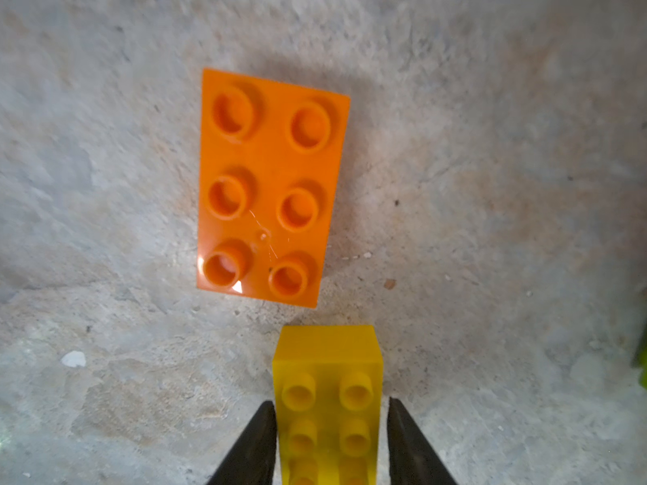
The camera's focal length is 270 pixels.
<question>How much up or down, in tool terms, separates the jaws' aim from the orange brick at pixel (269, 184)?</question>
<answer>0.073 m up.</answer>
<question>The orange brick at pixel (269, 184) - right of the hand or not? Answer yes or no.</question>
<answer>No.</answer>
